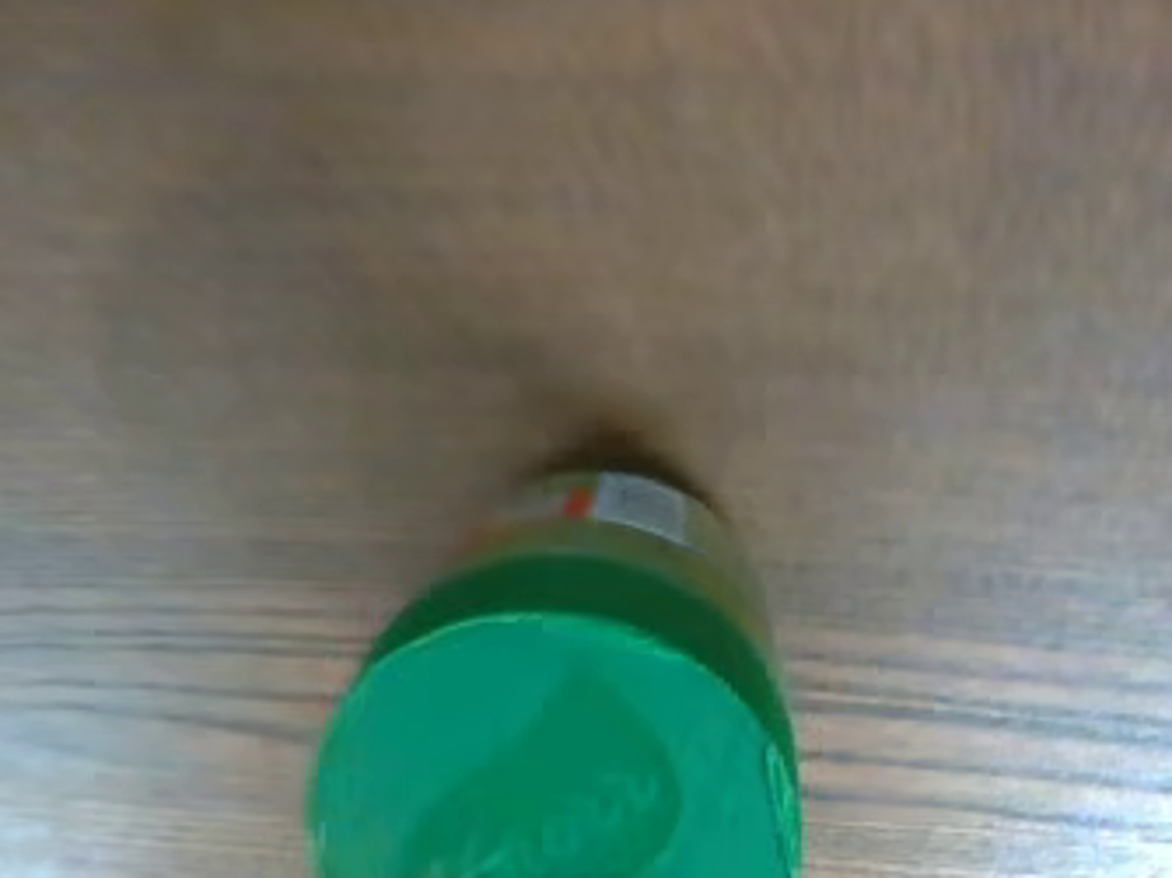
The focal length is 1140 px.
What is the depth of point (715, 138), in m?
0.200
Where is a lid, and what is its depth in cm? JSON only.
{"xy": [547, 813], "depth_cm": 14.7}
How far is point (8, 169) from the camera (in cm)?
21.9
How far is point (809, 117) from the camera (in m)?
0.197
